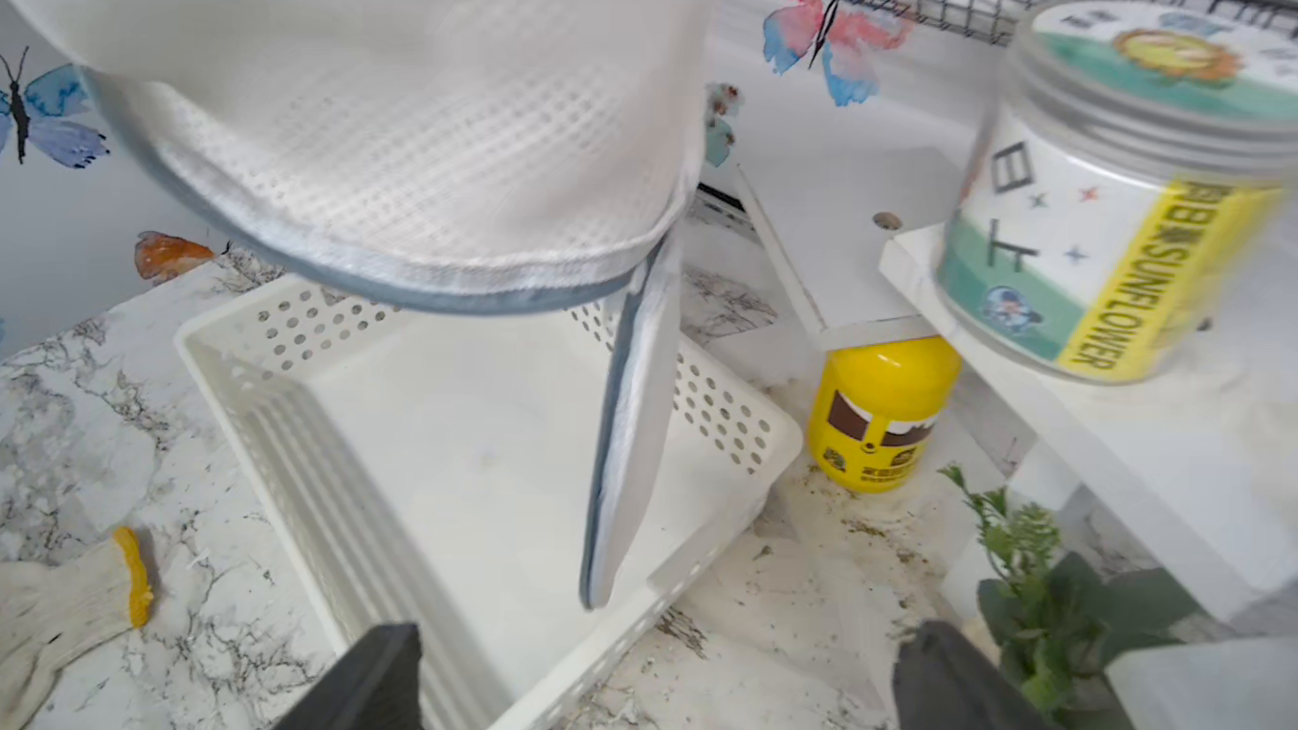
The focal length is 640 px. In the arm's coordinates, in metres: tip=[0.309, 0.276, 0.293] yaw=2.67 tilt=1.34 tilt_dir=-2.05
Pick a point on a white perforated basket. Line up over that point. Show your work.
White perforated basket: at (412, 428)
Spot straight below the gripper: below the image
Error right in the image ≈ -0.165 m
Error up in the image ≈ 0.262 m
Image right, in the arm's axes = (cos(yaw), sin(yaw)) = (cos(2.67), sin(2.67)) = (-0.891, 0.454)
Image up, in the arm's axes = (-sin(yaw), cos(yaw)) = (-0.454, -0.891)
Move = error right * image right + error up * image up = -0.165 * (-0.891, 0.454) + 0.262 * (-0.454, -0.891) = (0.028, -0.308) m
Goal = tip + move = (0.309, 0.276) + (0.028, -0.308) = (0.337, -0.032) m
Distance to move = sqrt(0.028^2 + (-0.308)^2) = 0.309 m
Lined up already (within 0.02 m)? 0.309 >= 0.02, so no
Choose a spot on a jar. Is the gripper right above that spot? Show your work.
Jar: at (1165, 117)
Spot straight below the gripper: below the image
Error right in the image ≈ 0.129 m
Error up in the image ≈ 0.111 m
Image right, in the arm's axes = (cos(yaw), sin(yaw)) = (cos(2.67), sin(2.67)) = (-0.891, 0.454)
Image up, in the arm's axes = (-sin(yaw), cos(yaw)) = (-0.454, -0.891)
Move = error right * image right + error up * image up = 0.129 * (-0.891, 0.454) + 0.111 * (-0.454, -0.891) = (-0.165, -0.040) m
Goal = tip + move = (0.309, 0.276) + (-0.165, -0.040) = (0.144, 0.236) m
Distance to move = sqrt((-0.165)^2 + (-0.040)^2) = 0.170 m
Lined up (within 0.02 m)? 0.170 >= 0.02, so no
